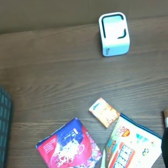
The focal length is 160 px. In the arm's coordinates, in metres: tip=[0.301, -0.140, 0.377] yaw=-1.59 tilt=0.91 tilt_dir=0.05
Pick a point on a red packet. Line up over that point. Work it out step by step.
Red packet: pixel (70, 148)
Where the gripper would land: (86, 152)
Gap right in the picture: about -0.039 m
Gap up in the picture: about 0.009 m
Picture right, in the arm's axes = (cos(yaw), sin(yaw)) = (cos(-1.59), sin(-1.59)) = (-0.019, -1.000)
Picture up, in the arm's axes = (-sin(yaw), cos(yaw)) = (1.000, -0.019)
Move = gap right * picture right + gap up * picture up = -0.039 * (-0.019, -1.000) + 0.009 * (1.000, -0.019) = (0.010, 0.039) m
Target = tip + move = (0.301, -0.140) + (0.010, 0.039) = (0.311, -0.101) m
Distance to move = sqrt(0.010^2 + 0.039^2) = 0.040 m
Lined up before moving (within 0.02 m)? 0.040 >= 0.02, so no
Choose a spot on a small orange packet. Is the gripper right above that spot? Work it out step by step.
Small orange packet: pixel (104, 112)
Where the gripper would land: (86, 152)
Gap right in the picture: about 0.055 m
Gap up in the picture: about 0.108 m
Picture right, in the arm's axes = (cos(yaw), sin(yaw)) = (cos(-1.59), sin(-1.59)) = (-0.019, -1.000)
Picture up, in the arm's axes = (-sin(yaw), cos(yaw)) = (1.000, -0.019)
Move = gap right * picture right + gap up * picture up = 0.055 * (-0.019, -1.000) + 0.108 * (1.000, -0.019) = (0.107, -0.057) m
Target = tip + move = (0.301, -0.140) + (0.107, -0.057) = (0.408, -0.197) m
Distance to move = sqrt(0.107^2 + (-0.057)^2) = 0.121 m
Lined up (within 0.02 m)? 0.121 >= 0.02, so no
